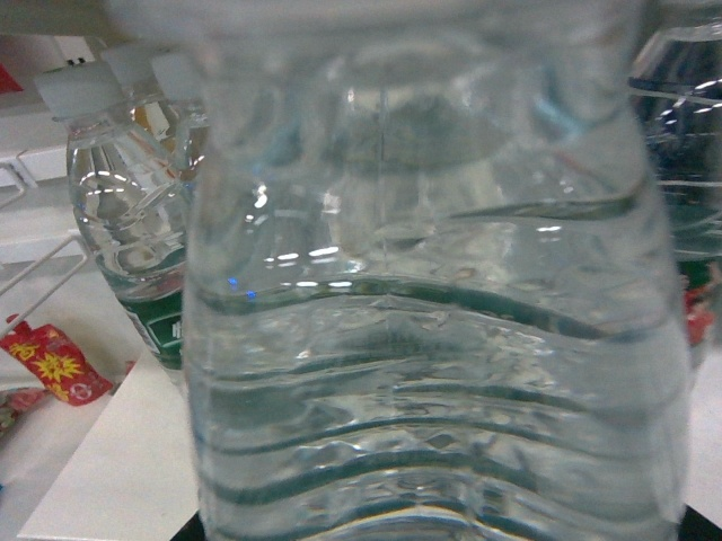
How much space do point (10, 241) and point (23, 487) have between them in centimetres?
33.5

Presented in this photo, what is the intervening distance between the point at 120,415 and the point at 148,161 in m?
0.222

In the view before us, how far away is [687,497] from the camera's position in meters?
0.207

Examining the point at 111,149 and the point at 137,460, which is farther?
the point at 137,460

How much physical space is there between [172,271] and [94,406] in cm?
59.9

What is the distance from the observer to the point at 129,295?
24.6cm

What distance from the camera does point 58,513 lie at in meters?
0.288

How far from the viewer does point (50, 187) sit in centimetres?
51.7

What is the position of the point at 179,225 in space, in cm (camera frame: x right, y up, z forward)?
(-9.7, 2.8, 22.9)

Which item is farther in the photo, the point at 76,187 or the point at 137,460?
the point at 137,460

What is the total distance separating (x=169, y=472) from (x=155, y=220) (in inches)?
6.86

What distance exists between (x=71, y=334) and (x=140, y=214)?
0.593 metres

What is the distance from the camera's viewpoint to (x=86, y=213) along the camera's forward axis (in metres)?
0.226

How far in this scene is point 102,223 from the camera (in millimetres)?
226

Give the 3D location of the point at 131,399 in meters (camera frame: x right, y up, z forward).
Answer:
(-0.191, -0.096, 0.357)

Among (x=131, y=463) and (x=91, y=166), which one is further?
(x=131, y=463)

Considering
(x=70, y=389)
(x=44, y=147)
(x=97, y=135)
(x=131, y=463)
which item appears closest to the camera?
(x=97, y=135)

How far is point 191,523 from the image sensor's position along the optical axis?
0.285 feet

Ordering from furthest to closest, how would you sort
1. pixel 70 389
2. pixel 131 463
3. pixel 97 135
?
pixel 70 389 → pixel 131 463 → pixel 97 135

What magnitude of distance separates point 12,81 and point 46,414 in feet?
1.685

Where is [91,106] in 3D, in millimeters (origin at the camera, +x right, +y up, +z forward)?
(-131, 83, 210)

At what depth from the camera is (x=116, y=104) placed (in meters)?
0.213

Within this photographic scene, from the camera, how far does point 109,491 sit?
29.3cm
